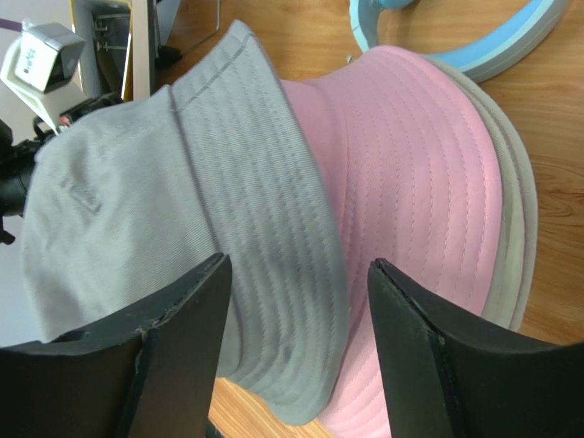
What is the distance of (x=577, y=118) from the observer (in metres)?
0.287

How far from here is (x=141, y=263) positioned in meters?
0.164

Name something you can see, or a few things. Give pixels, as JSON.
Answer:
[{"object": "beige brim", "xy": [519, 228]}]

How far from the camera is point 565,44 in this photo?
11.81 inches

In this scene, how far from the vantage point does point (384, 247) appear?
171 mm

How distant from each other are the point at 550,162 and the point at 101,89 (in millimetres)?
547

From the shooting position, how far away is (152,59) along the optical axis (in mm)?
491

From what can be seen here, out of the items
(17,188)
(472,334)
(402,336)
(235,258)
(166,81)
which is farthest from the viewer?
(166,81)

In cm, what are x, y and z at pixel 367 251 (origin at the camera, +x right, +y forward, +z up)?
(3.3, 17.2, -1.4)

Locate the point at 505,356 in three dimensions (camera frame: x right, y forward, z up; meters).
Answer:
(0.026, 0.048, -0.017)

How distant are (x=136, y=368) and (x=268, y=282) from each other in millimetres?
94

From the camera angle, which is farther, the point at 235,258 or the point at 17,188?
the point at 17,188

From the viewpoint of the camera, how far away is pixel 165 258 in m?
0.164

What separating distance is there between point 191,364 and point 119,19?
570mm

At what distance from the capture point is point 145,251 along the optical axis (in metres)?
0.164

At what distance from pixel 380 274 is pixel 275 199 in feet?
0.179

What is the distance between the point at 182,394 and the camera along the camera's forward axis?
0.306ft

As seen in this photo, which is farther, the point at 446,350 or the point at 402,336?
the point at 402,336
